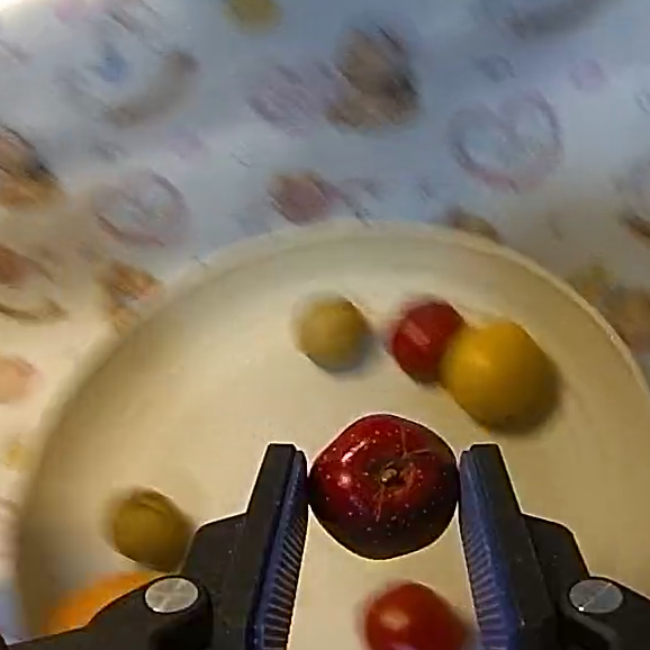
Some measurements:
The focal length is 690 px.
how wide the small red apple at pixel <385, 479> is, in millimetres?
Roughly 25 mm.

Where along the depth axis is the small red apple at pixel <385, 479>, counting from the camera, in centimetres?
The camera is 10.8 cm from the small red apple at pixel <385, 479>.

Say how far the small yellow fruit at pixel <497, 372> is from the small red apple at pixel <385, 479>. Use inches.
~3.7 in

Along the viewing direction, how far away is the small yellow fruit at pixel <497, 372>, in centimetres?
I'd estimate 19.6 cm.

